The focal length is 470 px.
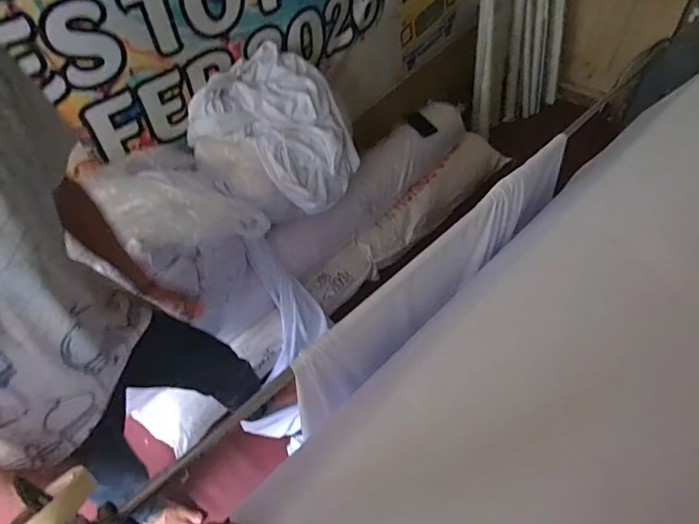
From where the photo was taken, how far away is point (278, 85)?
4.728ft

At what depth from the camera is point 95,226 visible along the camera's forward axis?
2.739 feet

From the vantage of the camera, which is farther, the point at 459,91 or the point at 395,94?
the point at 459,91

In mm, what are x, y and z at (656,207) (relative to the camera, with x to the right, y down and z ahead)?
(648, -115, 995)

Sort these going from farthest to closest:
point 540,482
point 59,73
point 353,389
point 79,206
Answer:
point 59,73
point 353,389
point 79,206
point 540,482

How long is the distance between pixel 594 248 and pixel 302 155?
833 mm

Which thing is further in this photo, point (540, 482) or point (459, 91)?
point (459, 91)

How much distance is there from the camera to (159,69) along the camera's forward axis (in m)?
1.36

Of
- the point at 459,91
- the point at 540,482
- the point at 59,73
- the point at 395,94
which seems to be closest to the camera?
the point at 540,482

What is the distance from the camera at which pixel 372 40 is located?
1.92 meters

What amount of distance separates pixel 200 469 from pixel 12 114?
1166 mm

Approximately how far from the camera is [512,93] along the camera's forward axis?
254.5 cm

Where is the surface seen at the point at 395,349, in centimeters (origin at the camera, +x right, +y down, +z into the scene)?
(10.4, 20.0, 108.3)

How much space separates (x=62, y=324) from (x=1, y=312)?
82 mm

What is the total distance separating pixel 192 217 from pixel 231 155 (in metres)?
0.33

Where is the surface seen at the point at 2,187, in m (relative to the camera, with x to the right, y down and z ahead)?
(-0.426, -0.092, 0.585)

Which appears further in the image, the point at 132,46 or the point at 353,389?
the point at 132,46

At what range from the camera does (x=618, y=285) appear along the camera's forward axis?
1.03m

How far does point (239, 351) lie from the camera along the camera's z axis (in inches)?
57.93

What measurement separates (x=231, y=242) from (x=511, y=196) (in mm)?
772

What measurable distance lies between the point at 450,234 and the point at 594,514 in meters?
0.58

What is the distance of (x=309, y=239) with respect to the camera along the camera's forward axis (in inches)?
64.21

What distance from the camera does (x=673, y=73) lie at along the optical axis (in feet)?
5.21
